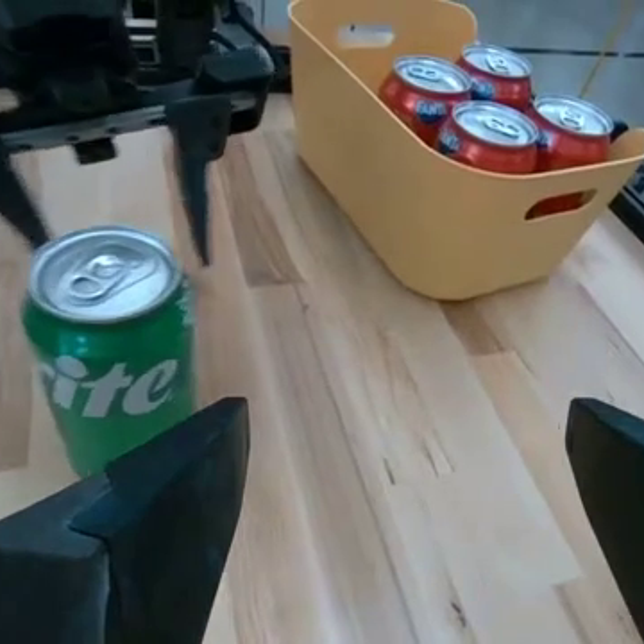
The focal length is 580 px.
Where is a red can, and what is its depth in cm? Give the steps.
Position in the image: (491, 135)
Opposite edges: (446, 125), (538, 148)
Span in pixels = sqrt((538 - 446)**2 + (148 - 125)**2) = 95 px
True span ~ 5.8 cm
Depth = focal length * true span / span in pixels = 580 * 5.8 / 95 = 35.4 cm
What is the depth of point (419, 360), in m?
0.38
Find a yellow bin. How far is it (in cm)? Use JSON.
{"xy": [439, 211], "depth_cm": 35.7}
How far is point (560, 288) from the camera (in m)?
0.46
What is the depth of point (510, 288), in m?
0.45
